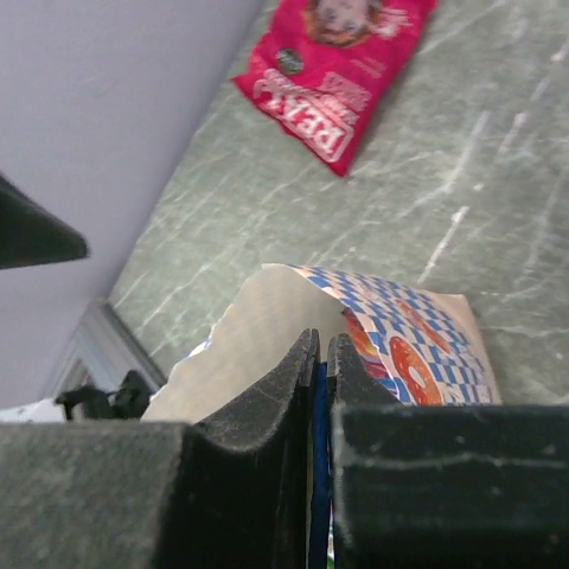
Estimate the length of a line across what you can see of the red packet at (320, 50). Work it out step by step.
Actual size ≈ 15.7 cm
Opposite edges: (270, 23), (386, 87)
Size in the image = √((386 - 270)² + (87 - 23)²) = 132 px
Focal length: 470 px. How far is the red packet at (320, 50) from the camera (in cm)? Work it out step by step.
Depth = focal length · actual size / size in the image = 470 · 15.7 / 132 = 55.9 cm
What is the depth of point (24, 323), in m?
0.790
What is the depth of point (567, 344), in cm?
42.9
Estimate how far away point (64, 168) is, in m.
0.708
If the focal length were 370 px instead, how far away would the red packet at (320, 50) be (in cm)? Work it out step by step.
Depth = focal length · actual size / size in the image = 370 · 15.7 / 132 = 44.0 cm
